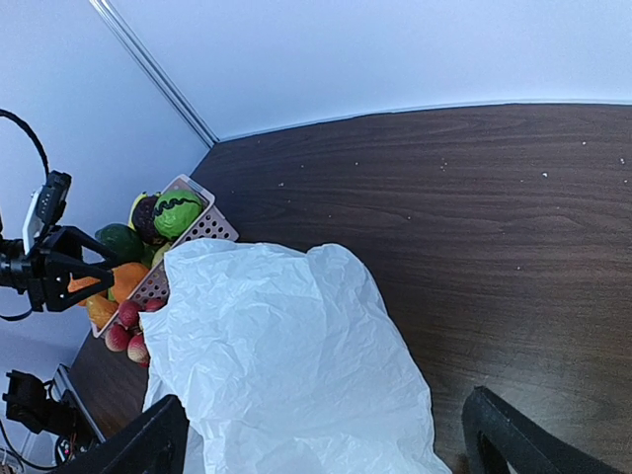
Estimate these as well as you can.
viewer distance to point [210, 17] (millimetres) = 554
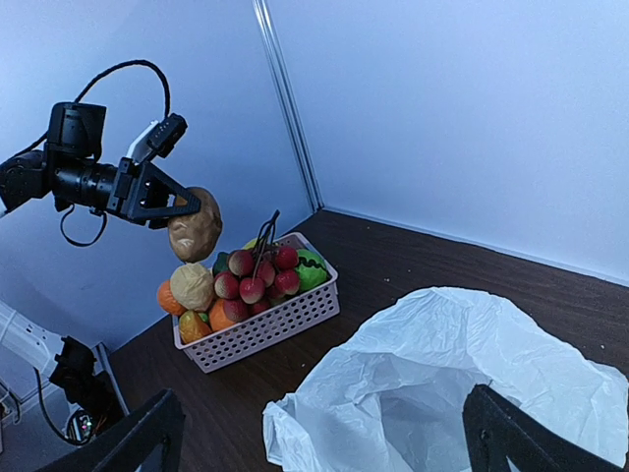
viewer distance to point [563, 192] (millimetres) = 477
